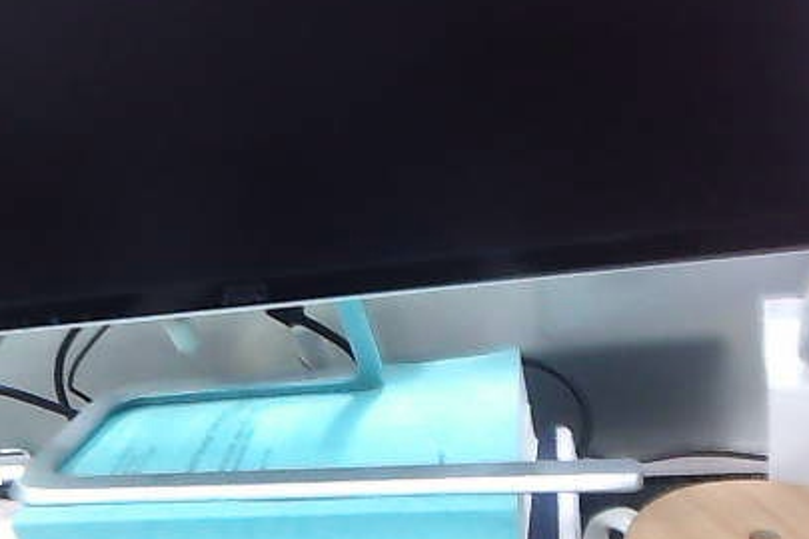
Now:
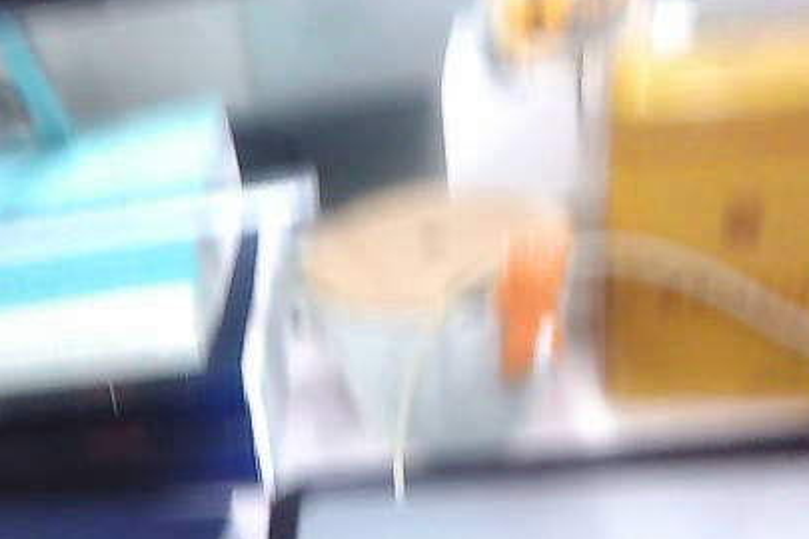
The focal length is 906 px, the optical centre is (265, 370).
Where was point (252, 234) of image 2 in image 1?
[552, 492]
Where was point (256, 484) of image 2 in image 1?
out of view
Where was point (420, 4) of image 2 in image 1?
[722, 271]
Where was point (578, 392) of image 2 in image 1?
out of view
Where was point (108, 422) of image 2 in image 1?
out of view
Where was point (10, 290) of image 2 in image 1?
out of view
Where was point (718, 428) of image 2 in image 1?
out of view
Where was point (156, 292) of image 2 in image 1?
out of view
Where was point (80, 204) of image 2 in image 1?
[404, 461]
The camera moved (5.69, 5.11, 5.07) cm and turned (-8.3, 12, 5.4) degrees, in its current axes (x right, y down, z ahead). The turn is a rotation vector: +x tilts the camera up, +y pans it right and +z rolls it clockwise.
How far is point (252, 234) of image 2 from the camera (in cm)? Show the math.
In image 1: (552, 492)
Lens distortion: small
Corrected for the turn = (552, 492) rotated by (8.3, -12, -5.4) degrees = (356, 340)
Disparity in y = 340 − 234 = 106 px
Pixels from centre = 340 − 370 = -30 px
Depth = (focal length × move down − pixels from centre × move ahead) / disparity = (906 × 5.11 − (-30) × 5.07) / 106 = (4629.66 − (-152.1)) / 106 = 4781.76 / 106 = 45.1 cm
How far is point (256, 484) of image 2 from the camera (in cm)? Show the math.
In image 1: out of view, so can't triangulate
Depth ≈ 36.0 cm
